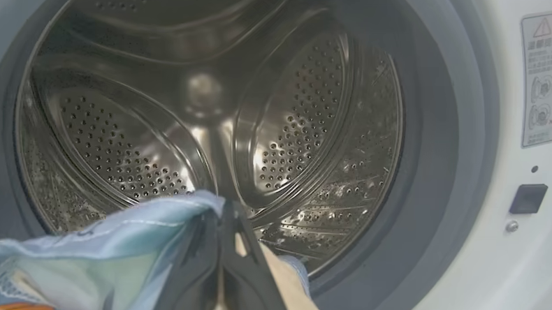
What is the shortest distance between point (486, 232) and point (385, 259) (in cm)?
6.8

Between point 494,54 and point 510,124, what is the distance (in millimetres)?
45

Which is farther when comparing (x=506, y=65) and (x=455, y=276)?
(x=455, y=276)

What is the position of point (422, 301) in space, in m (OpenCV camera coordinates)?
(0.100, 0.101, 0.255)

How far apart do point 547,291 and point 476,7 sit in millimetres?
207

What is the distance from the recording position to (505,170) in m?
0.220

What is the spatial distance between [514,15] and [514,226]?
0.136m

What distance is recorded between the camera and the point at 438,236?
0.776ft

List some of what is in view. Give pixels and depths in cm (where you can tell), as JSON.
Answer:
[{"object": "light blue garment", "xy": [97, 256]}, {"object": "grey warning label", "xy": [541, 79], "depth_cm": 19.8}]

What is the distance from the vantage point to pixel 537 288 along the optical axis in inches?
10.31

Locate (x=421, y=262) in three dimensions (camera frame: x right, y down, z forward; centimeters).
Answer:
(9.4, 7.1, 24.3)

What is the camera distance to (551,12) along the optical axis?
0.181 m

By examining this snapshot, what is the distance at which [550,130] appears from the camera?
0.215 meters

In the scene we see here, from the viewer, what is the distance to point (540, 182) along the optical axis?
231mm

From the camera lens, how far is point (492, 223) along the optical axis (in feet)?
0.778

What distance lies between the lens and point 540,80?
0.198 metres
